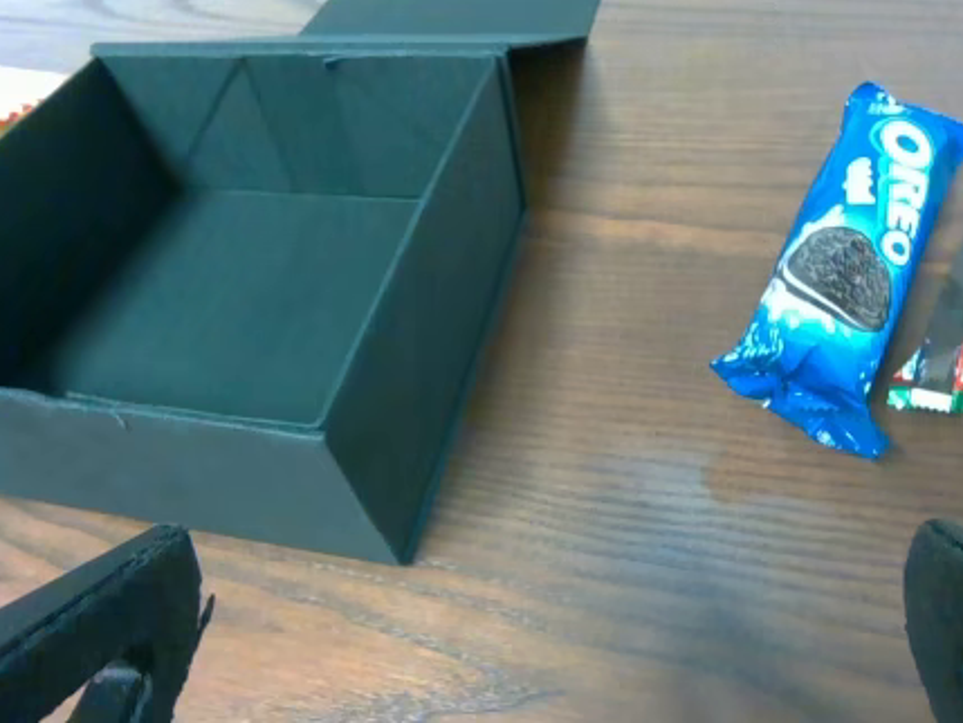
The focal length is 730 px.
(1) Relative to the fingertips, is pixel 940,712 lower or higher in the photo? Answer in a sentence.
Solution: In the photo, pixel 940,712 appears lower than the fingertips.
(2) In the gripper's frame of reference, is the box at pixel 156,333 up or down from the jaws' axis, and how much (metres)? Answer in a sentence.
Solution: The gripper's vertical error to the box at pixel 156,333, expressed in its own frame, is 0.067 m down.
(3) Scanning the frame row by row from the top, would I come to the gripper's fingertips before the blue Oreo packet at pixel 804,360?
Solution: No.
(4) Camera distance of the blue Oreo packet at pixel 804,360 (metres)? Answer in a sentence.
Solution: In this image, the depth of the blue Oreo packet at pixel 804,360 is roughly 0.226 m.
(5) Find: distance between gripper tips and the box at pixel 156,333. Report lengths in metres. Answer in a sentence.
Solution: The distance separating the box from the fingertips is 0.279 m.
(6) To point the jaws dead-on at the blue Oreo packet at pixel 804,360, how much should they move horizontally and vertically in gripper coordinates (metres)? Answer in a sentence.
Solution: The in-plane displacement from the gripper axis to the blue Oreo packet at pixel 804,360 amounts to 0.081 m right and 0.035 m down.
